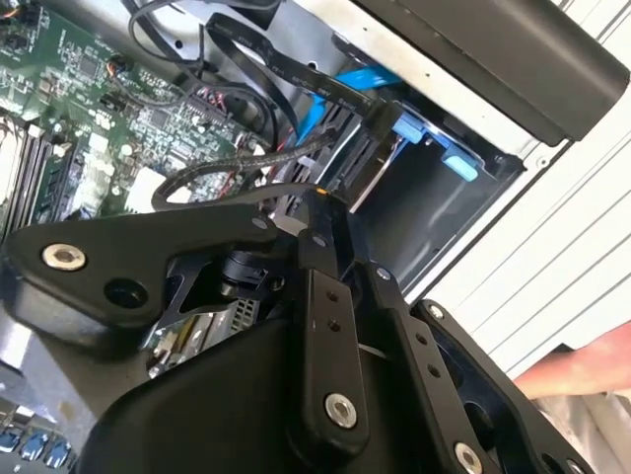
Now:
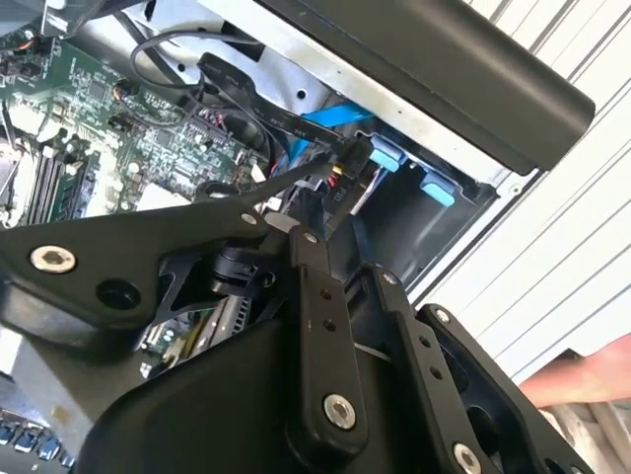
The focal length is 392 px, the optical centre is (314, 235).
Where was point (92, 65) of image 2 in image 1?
[83, 39]
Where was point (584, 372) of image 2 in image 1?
[574, 365]
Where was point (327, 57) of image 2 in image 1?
[354, 12]
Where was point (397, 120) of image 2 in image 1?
[424, 85]
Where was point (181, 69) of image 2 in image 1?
[179, 46]
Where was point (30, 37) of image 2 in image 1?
[15, 5]
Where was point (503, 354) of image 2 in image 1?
[499, 347]
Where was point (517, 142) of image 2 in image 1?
[548, 110]
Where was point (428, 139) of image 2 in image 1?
[455, 106]
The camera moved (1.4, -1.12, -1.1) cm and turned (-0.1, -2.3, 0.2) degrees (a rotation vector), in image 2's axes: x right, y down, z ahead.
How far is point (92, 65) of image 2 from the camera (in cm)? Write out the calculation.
In image 1: (83, 39)
Lens distortion: small
Without the rotation = (83, 39) rotated by (0.1, 2.3, -0.2) degrees = (103, 43)
Parallax in y = 43 - 65 = -22 px
Pixels from centre = 43 - 235 = -192 px
Depth = (focal length × move down - pixels from centre × move ahead) / parallax = (392 × (-1.12) - (-192) × (-1.1)) / (-22) = (-439.04 - 211.2) / (-22) = -650.24 / (-22) = 29.6 cm
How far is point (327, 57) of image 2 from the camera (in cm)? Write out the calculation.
In image 1: (354, 12)
Lens distortion: small
Without the rotation = (354, 12) rotated by (0.1, 2.3, -0.2) degrees = (369, 10)
Parallax in y = 10 - 57 = -47 px
Pixels from centre = 10 - 235 = -225 px
Depth = (focal length × move down - pixels from centre × move ahead) / parallax = (392 × (-1.12) - (-225) × (-1.1)) / (-47) = (-439.04 - 247.5) / (-47) = -686.54 / (-47) = 14.6 cm
